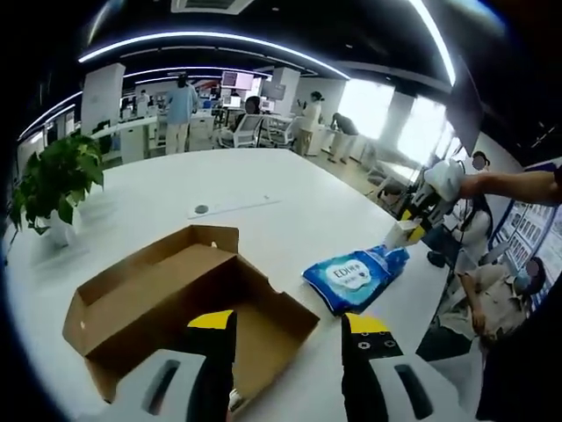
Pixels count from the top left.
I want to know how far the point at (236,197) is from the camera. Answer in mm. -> approx. 559 millimetres
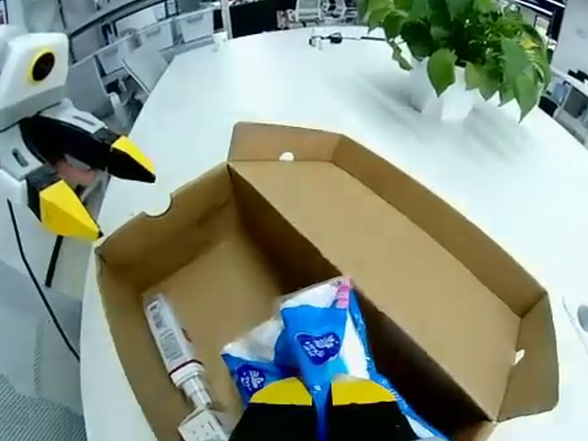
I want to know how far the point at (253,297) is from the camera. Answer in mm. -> approx. 251 millimetres
